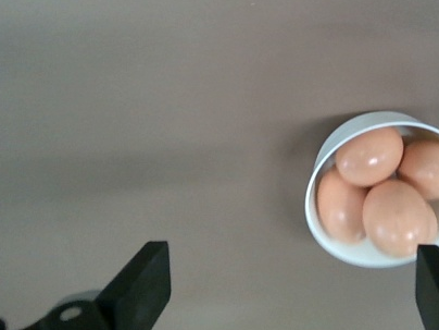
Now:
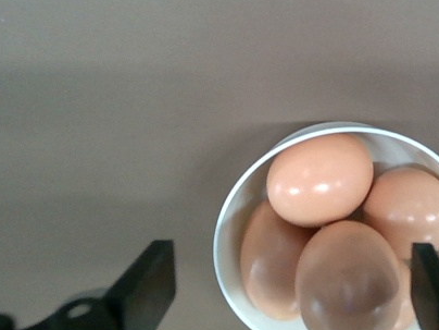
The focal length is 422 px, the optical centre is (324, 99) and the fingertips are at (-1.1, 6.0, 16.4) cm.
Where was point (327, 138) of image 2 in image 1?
[372, 131]
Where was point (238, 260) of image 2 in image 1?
[318, 209]
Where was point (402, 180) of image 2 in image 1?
[424, 149]
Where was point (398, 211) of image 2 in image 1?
[422, 171]
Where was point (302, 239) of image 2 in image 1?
[363, 193]
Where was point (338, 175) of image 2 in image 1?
[382, 152]
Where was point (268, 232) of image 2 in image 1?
[340, 191]
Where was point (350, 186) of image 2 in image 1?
[390, 158]
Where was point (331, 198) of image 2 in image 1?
[379, 167]
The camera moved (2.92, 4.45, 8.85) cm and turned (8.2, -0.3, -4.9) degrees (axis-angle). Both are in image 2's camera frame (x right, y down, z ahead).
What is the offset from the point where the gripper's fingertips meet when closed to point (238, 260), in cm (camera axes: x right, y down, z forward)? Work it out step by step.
In image 1: (318, 209)
Lens distortion: small
Without the rotation = (318, 209) rotated by (-8.2, 0.3, 4.9) degrees = (307, 275)
Parallax in x = 307 - 238 = 69 px
Pixels from centre = 307 - 324 = -17 px
Depth = (focal length × move right - pixels from centre × move ahead) / parallax = (422 × 2.92 - (-17) × 8.85) / 69 = (1232.24 - (-150.45)) / 69 = 1382.69 / 69 = 20.0 cm
Right of the camera = (x - centre x) × depth / focal length = (238 - 324) × 20.0 / 422 = -4.1 cm
Down from the camera = (y - centre y) × depth / focal length = (260 - 99) × 20.0 / 422 = 7.6 cm
Offset = (right, down, depth) - fingertips = (-4.1, 7.6, 20.0) - (-1.1, 6.0, 16.4) = (-3.0, 1.6, 3.6) cm
Between the fingers? no
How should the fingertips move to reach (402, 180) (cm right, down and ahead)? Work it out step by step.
In image 1: (424, 149)
Lens distortion: small
Without the rotation = (424, 149) rotated by (-8.2, 0.3, 4.9) degrees = (422, 221)
Parallax in y = 221 - 180 = 41 px
Pixels from centre = 221 - 99 = 122 px
Depth = (focal length × move down - pixels from centre × move ahead) / parallax = (422 × 4.45 - 122 × 8.85) / 41 = (1877.9 - 1079.7) / 41 = 798.2 / 41 = 19.5 cm
Right of the camera = (x - centre x) × depth / focal length = (402 - 324) × 19.5 / 422 = 3.6 cm
Down from the camera = (y - centre y) × depth / focal length = (180 - 99) × 19.5 / 422 = 3.7 cm
Offset = (right, down, depth) - fingertips = (3.6, 3.7, 19.5) - (-1.1, 6.0, 16.4) = (4.7, -2.3, 3.1) cm
Between the fingers? no
